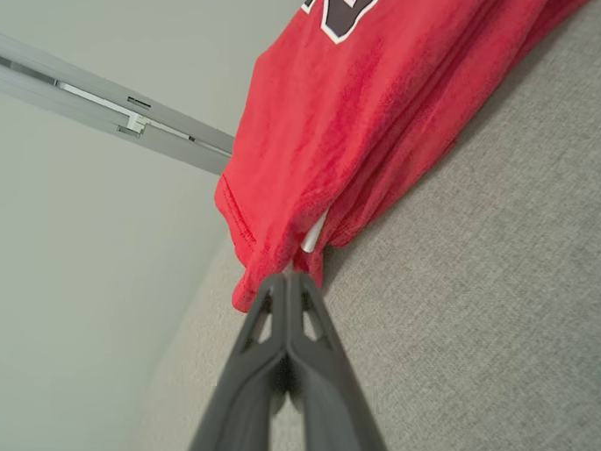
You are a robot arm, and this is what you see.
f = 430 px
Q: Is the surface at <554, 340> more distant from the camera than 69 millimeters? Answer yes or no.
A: yes
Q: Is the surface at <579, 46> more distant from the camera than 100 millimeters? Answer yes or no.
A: yes
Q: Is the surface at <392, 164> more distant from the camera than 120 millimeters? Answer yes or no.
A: yes
